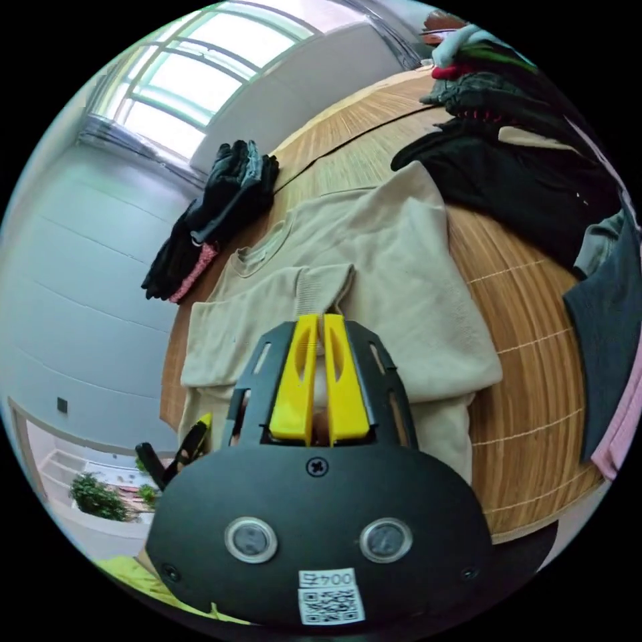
(1) depth of the spot at pixel <236, 175>
[cm] Round it.
Solution: 36
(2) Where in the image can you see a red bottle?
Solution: not in this picture
(3) What is the distance between the spot at pixel <213, 220> and the beige sweatshirt at <374, 281>, measured point to point, in cm? Round it.
Solution: 50
(4) Looking at this photo, what's the depth of the spot at pixel <482, 291>, in cm? Round it.
Solution: 11
